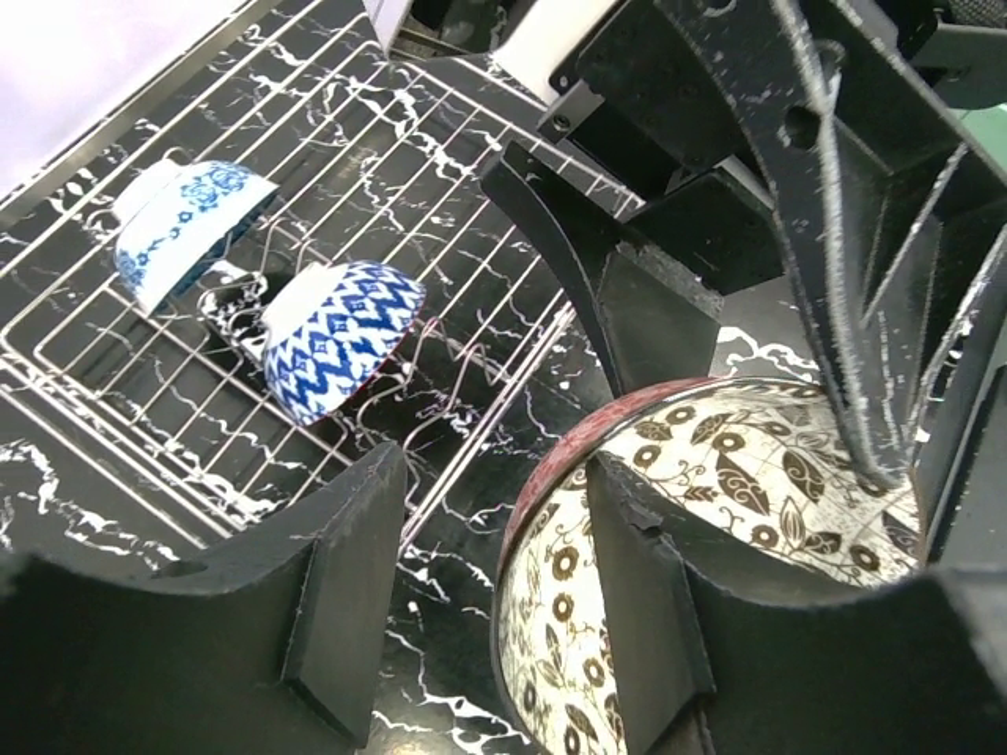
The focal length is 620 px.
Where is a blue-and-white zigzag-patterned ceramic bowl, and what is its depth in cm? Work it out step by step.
Pixel: (337, 321)
Opposite edges: (270, 389), (393, 267)
Size in pixels = sqrt((393 - 270)^2 + (389 - 267)^2) = 173 px
Real size: about 9.9 cm
Distance from the camera = focal length * real size / size in pixels = 620 * 9.9 / 173 = 35.5 cm
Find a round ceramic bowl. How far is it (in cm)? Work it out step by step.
Pixel: (180, 213)
Opposite edges: (120, 275), (231, 164)
Size in pixels = sqrt((231 - 120)^2 + (275 - 164)^2) = 157 px
Real size: about 9.3 cm
Distance from the camera = focal length * real size / size in pixels = 620 * 9.3 / 157 = 36.7 cm
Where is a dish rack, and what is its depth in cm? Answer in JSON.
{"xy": [169, 386], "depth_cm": 43.5}
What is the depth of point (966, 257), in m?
0.15
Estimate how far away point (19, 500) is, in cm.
40.0
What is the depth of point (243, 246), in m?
0.48
